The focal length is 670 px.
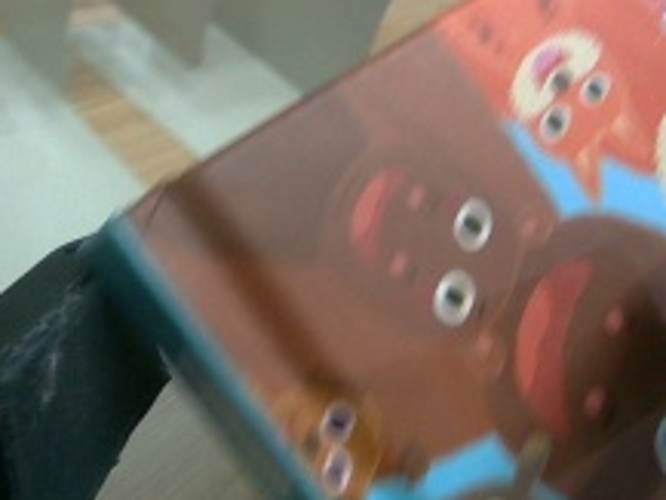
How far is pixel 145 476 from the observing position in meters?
0.170

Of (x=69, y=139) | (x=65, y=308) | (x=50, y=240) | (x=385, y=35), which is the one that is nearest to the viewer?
(x=65, y=308)

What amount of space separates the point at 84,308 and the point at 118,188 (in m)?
0.177

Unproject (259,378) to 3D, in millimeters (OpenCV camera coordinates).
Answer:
(-10, 17, 88)

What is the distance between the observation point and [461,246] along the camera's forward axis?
0.100 meters

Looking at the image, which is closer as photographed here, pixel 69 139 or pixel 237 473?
pixel 237 473

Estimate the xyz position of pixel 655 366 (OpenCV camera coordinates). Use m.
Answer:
(0.053, 0.019, 0.107)

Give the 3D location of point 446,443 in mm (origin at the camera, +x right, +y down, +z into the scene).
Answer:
(16, 28, 95)

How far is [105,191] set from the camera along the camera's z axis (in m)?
0.246

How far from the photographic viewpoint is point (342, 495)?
0.090m

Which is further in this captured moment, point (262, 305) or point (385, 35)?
point (385, 35)

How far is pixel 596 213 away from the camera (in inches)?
4.24

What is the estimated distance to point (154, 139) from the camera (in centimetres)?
27.7

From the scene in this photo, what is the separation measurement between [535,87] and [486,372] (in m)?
0.047

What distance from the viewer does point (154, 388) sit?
0.329 ft

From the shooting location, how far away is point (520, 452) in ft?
0.323

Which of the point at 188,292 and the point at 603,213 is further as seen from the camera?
the point at 603,213

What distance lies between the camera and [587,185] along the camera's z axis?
10.8cm

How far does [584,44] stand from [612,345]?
0.051 m

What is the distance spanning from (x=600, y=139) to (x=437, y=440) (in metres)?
0.057

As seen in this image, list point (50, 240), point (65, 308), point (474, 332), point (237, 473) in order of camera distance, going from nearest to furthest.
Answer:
point (65, 308), point (474, 332), point (237, 473), point (50, 240)

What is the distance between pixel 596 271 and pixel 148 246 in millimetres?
69
